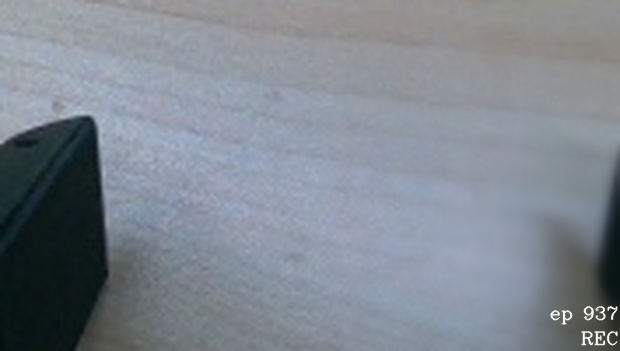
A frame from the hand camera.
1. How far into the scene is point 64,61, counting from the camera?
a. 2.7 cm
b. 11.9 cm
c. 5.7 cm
b. 11.9 cm
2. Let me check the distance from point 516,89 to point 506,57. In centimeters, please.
0.6 cm
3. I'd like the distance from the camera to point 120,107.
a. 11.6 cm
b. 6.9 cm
a. 11.6 cm
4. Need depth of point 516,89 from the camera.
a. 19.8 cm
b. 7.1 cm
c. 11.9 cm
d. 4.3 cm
c. 11.9 cm
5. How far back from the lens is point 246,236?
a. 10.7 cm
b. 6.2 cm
a. 10.7 cm
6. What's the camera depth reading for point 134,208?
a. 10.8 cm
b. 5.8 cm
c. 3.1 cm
a. 10.8 cm
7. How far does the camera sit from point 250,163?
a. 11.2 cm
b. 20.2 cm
a. 11.2 cm
